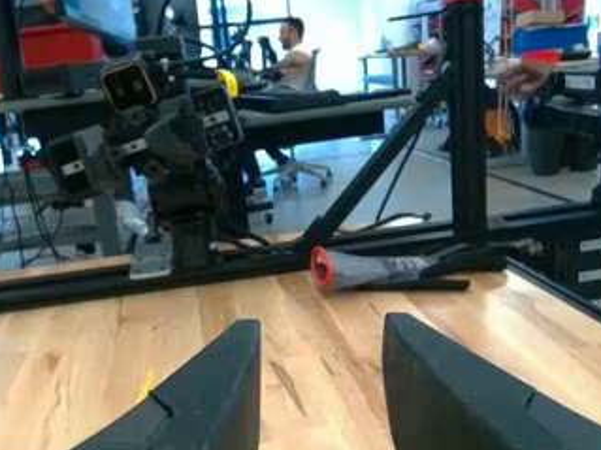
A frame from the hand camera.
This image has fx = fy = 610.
### The spot at (70,420): less than 100 cm from camera? Return a boolean.
True

### The spot at (552,232): less than 100 cm from camera? Return a boolean.
True

### The spot at (276,368): less than 40 cm from camera? Return a boolean.
False

### The spot at (304,119): less than 200 cm from camera? Return a boolean.
True

### The spot at (413,433): less than 3.8 cm from camera? Return a boolean.
False

### The spot at (181,305): less than 31 cm from camera? Return a boolean.
False

### What is the depth value of the spot at (49,128)?
About 104.4 cm.

### What's the spatial distance between the spot at (181,305) and the spot at (49,128)?
About 53.2 cm.

